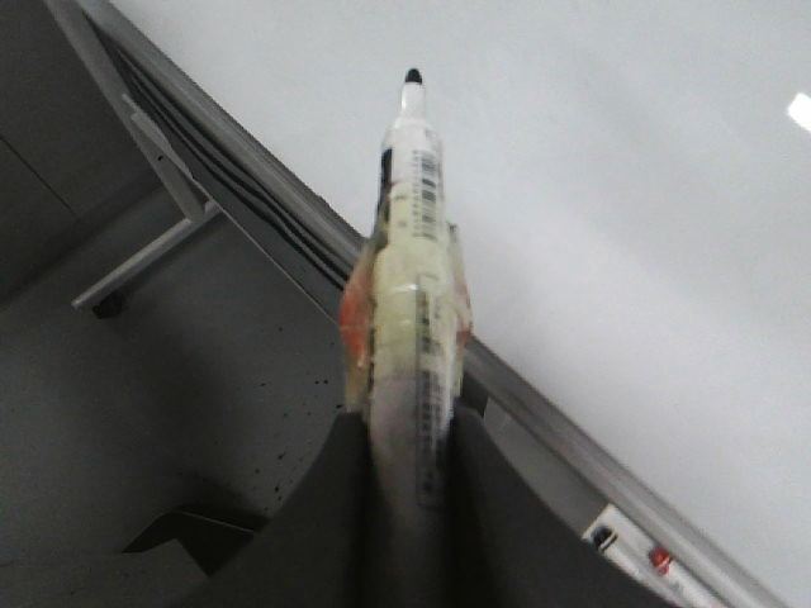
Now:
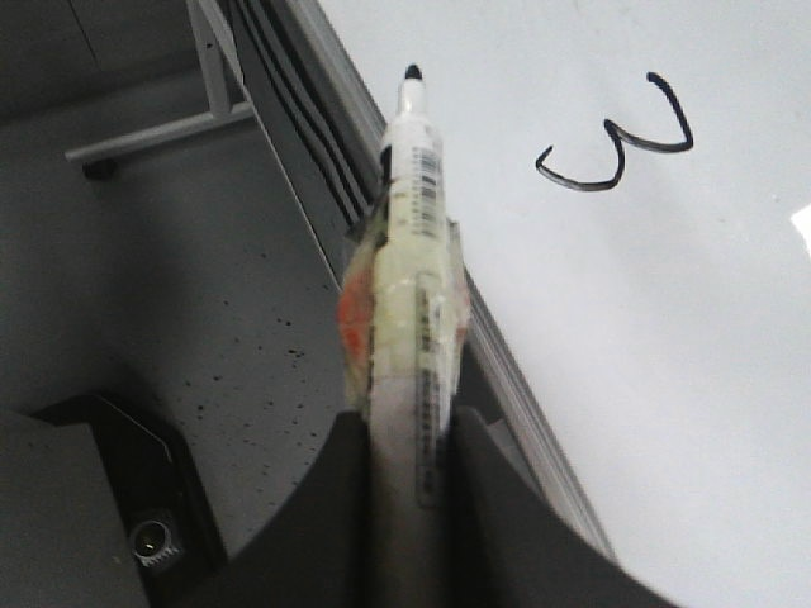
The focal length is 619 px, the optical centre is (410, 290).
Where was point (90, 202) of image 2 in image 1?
[112, 339]
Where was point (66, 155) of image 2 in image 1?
[73, 303]
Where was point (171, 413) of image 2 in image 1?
[250, 503]
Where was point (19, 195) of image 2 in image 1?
[48, 357]
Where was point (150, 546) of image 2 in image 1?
out of view
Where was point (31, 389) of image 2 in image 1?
[117, 528]
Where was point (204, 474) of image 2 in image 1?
hidden
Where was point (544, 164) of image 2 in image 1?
hidden
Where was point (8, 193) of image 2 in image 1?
[37, 359]
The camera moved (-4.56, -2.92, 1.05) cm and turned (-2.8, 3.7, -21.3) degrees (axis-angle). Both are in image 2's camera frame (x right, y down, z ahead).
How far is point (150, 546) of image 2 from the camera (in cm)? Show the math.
In image 1: out of view, so can't triangulate
Estimated depth: about 80.9 cm
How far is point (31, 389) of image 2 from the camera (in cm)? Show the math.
In image 1: (117, 528)
Lens distortion: small
Without the rotation = (117, 528) rotated by (2.8, -3.7, 21.3) degrees = (8, 371)
Parallax in x = 8 - 31 = -23 px
Pixels from centre = 8 - 410 = -402 px
Depth = (focal length * move right - pixels from centre * move ahead) / parallax = (619 * (-4.56) - (-402) * 1.05) / (-23) = (-2822.64 - (-422.1)) / (-23) = -2400.54 / (-23) = 104.4 cm
